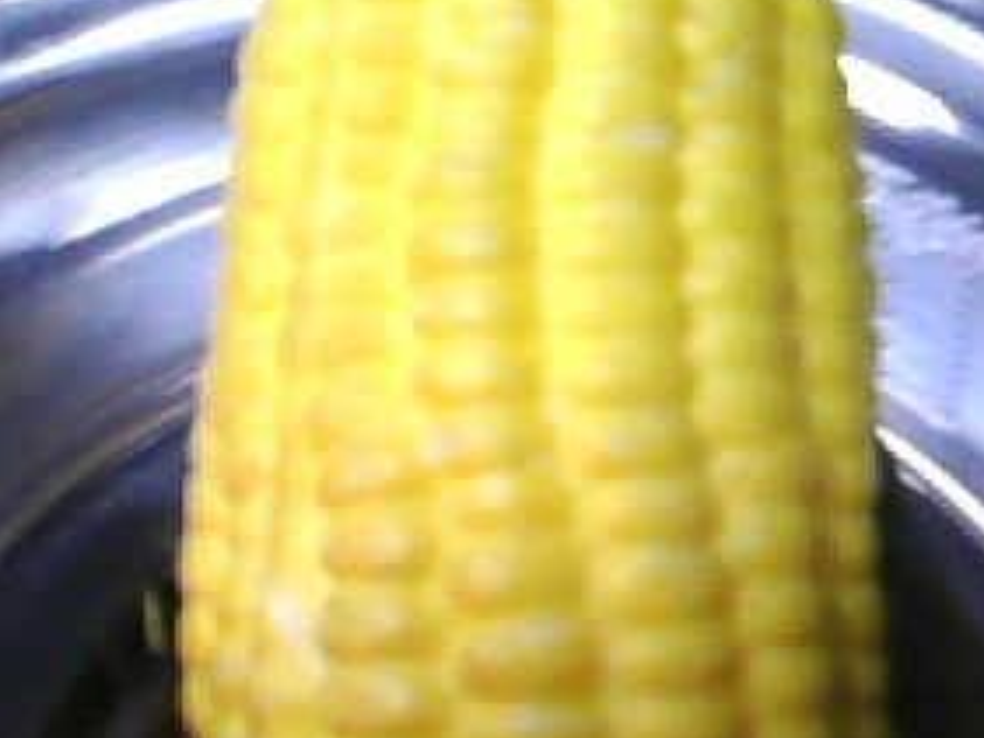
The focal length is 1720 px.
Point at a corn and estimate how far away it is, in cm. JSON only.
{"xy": [534, 638], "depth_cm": 7.6}
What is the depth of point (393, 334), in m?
0.08
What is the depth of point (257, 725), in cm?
8.3
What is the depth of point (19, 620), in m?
0.09
